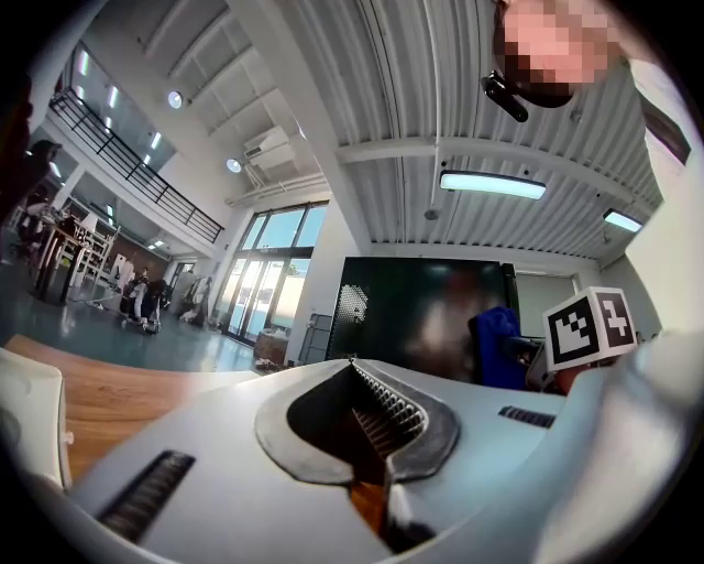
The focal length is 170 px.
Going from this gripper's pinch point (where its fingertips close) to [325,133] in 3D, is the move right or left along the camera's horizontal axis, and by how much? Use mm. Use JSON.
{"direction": "left", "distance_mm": 257}

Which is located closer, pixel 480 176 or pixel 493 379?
pixel 493 379

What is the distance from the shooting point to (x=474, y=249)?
269.3 cm

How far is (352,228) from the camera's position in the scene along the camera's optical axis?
2.60m

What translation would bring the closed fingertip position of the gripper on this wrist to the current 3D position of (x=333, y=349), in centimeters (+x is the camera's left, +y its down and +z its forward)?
(4.1, 9.0, 21.2)

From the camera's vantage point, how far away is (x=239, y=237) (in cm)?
540.6

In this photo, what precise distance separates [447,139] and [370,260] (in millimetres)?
1812

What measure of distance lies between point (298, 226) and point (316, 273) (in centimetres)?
216.8

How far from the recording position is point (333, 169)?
163.2 centimetres

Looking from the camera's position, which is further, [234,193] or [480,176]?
[234,193]

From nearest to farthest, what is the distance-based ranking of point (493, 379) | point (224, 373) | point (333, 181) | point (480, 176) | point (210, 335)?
point (493, 379) < point (224, 373) < point (480, 176) < point (333, 181) < point (210, 335)

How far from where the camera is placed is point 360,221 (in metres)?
2.61

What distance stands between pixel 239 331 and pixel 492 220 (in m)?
6.05

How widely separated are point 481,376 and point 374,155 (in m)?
1.88

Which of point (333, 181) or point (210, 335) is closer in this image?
point (333, 181)

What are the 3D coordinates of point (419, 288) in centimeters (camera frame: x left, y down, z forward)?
(-13.8, 1.8, 31.6)

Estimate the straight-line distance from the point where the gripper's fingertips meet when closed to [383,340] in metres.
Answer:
0.21

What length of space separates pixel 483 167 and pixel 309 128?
1913mm

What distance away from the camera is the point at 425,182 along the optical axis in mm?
1813

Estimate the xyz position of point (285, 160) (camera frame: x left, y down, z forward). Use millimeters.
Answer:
(1977, -3641, 4274)

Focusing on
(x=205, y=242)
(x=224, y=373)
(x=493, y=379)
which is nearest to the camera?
(x=493, y=379)

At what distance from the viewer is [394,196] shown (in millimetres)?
2139

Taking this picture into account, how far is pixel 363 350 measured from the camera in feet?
0.99

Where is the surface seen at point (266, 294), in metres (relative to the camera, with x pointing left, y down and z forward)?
(2.238, 0.416, 4.188)

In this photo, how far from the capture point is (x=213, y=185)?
179.76 inches

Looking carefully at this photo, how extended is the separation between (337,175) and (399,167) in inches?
29.18

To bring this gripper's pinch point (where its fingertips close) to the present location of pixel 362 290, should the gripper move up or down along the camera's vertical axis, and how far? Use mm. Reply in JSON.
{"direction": "up", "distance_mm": 30}
